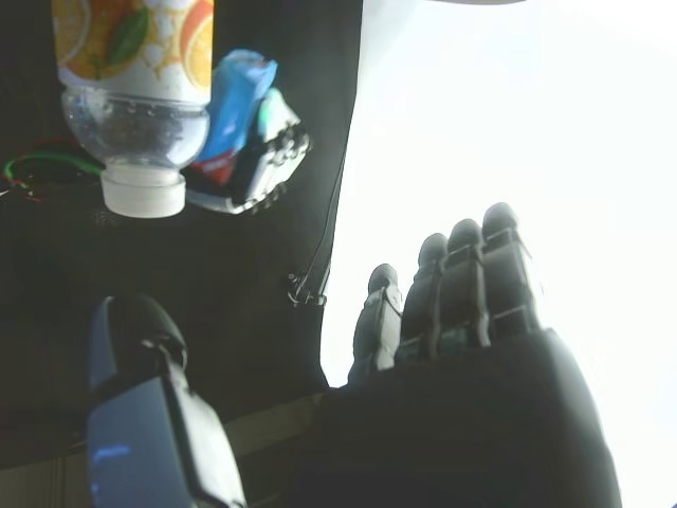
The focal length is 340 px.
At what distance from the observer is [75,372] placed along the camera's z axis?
26.71 inches
